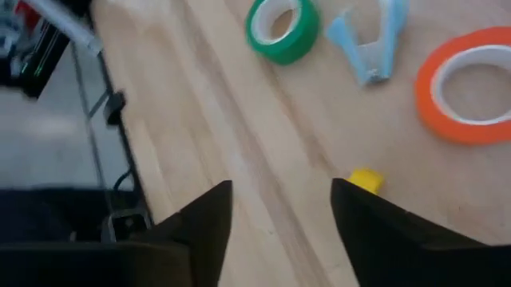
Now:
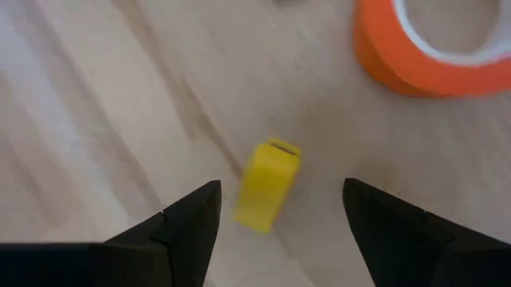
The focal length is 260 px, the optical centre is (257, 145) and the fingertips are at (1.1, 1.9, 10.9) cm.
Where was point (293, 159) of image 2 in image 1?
[377, 178]
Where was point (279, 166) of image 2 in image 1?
[369, 181]
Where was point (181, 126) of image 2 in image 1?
[307, 160]
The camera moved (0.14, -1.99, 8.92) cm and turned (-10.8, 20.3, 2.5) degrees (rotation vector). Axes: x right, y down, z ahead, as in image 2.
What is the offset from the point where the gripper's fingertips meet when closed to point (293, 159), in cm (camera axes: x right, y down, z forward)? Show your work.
Same point in image 1: (377, 178)
Lens distortion: small
Without the rotation = (377, 178) rotated by (10.8, -20.3, -2.5) degrees = (277, 125)
Shift in y = 125 - 159 = -34 px
Pixels from centre = 125 - 145 = -20 px
Depth = (focal length * move down - pixels from centre * move ahead) / shift = (260 * (-1.99) - (-20) * 8.92) / (-34) = (-517.4 - (-178.4)) / (-34) = -339 / (-34) = 10.0 cm
Right of the camera = (x - centre x) * depth / focal length = (293 - 257) * 10.0 / 260 = 1.4 cm
Down from the camera = (y - centre y) * depth / focal length = (159 - 145) * 10.0 / 260 = 0.5 cm
From the fingertips = (right, down, depth) - fingertips = (1.4, 0.5, 10.0) - (1.1, 1.9, 10.9) = (0.3, -1.4, -0.9) cm
Would closing now pinch that exact spot? maybe
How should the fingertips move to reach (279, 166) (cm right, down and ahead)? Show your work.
Same point in image 1: (369, 181)
Lens distortion: small
Without the rotation = (369, 181) rotated by (10.8, -20.3, -2.5) degrees = (270, 128)
Shift in y = 128 - 166 = -38 px
Pixels from centre = 128 - 145 = -17 px
Depth = (focal length * move down - pixels from centre * move ahead) / shift = (260 * (-1.99) - (-17) * 8.92) / (-38) = (-517.4 - (-151.64)) / (-38) = -365.76 / (-38) = 9.6 cm
Right of the camera = (x - centre x) * depth / focal length = (279 - 257) * 9.6 / 260 = 0.8 cm
Down from the camera = (y - centre y) * depth / focal length = (166 - 145) * 9.6 / 260 = 0.8 cm
From the fingertips = (right, down, depth) - fingertips = (0.8, 0.8, 9.6) - (1.1, 1.9, 10.9) = (-0.3, -1.1, -1.3) cm
Would closing now pinch that exact spot? maybe
